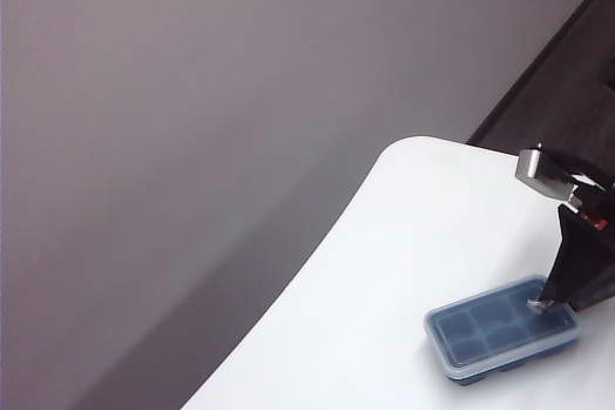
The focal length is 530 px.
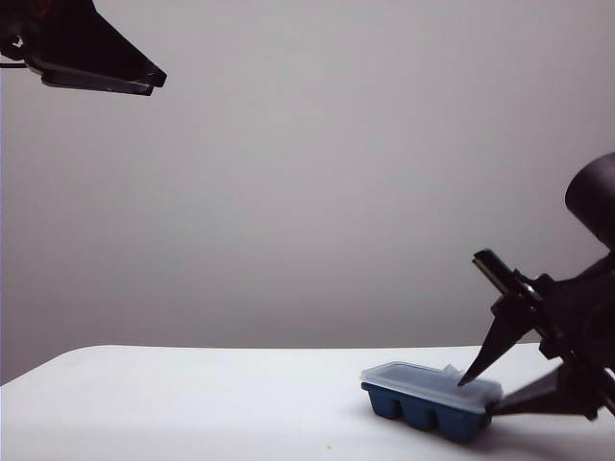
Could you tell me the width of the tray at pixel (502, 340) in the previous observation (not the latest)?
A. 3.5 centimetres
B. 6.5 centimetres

B

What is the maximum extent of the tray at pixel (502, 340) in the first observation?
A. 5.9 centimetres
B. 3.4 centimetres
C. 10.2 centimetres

C

